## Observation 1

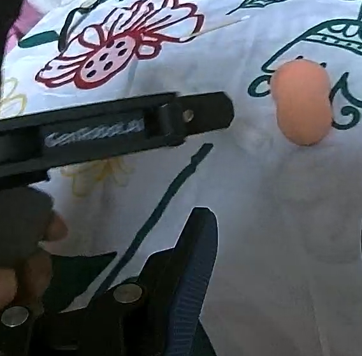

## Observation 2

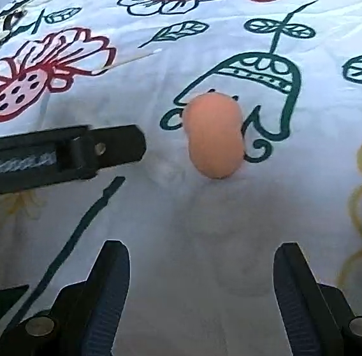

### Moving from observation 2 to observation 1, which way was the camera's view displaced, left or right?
left

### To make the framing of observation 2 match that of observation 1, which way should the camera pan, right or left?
left

